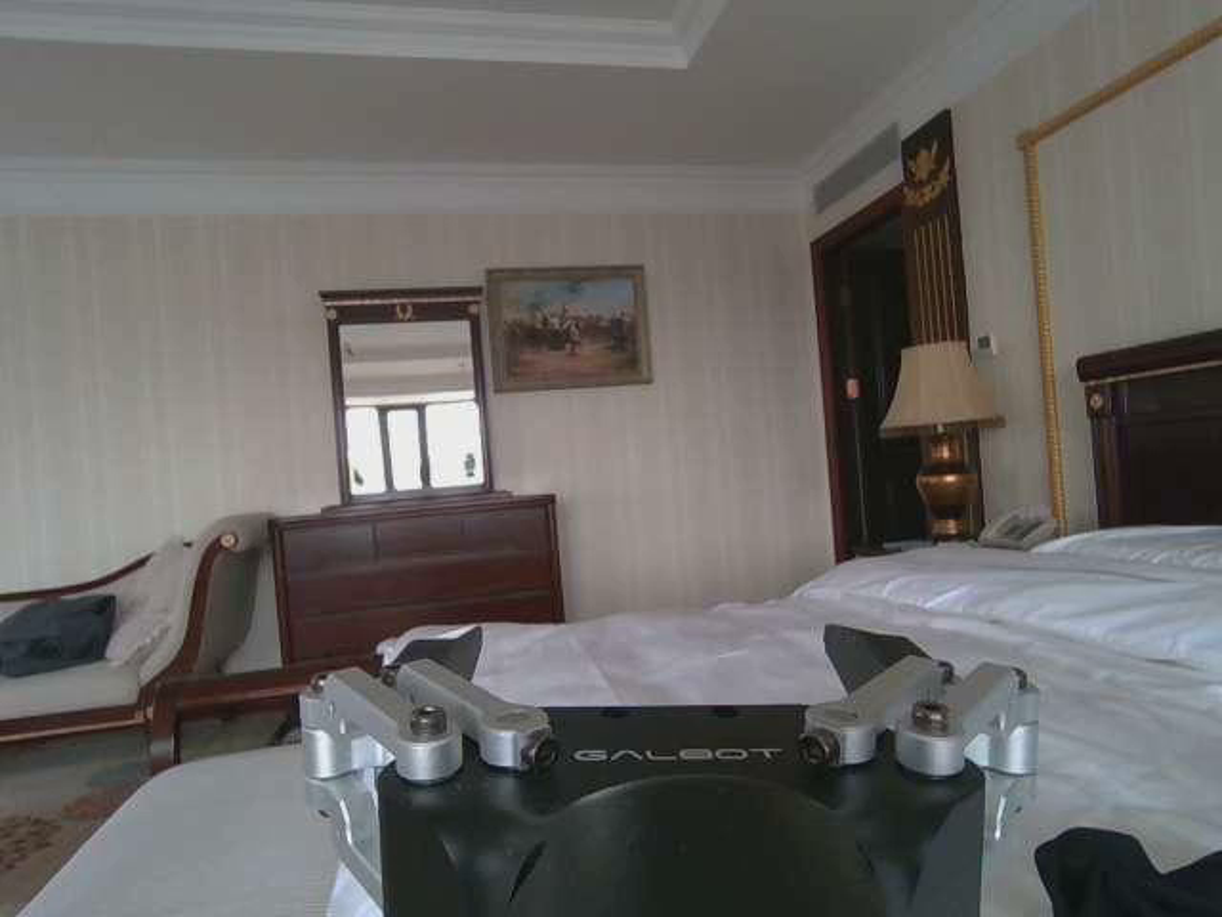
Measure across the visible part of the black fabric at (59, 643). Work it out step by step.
Physical size ≈ 26.6 cm
Edges: (52, 599), (63, 667)
Apparent size = √((63 - 52)² + (667 - 599)²) = 69 px
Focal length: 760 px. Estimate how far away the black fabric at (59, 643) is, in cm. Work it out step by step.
Distance = focal length × physical size / apparent size = 760 × 26.6 / 69 = 293.0 cm
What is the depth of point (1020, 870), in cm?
60.5
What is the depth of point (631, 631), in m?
1.526
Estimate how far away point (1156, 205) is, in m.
2.139
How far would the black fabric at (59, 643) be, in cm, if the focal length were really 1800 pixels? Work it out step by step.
Distance = focal length × physical size / apparent size = 1800 × 26.6 / 69 = 693.9 cm
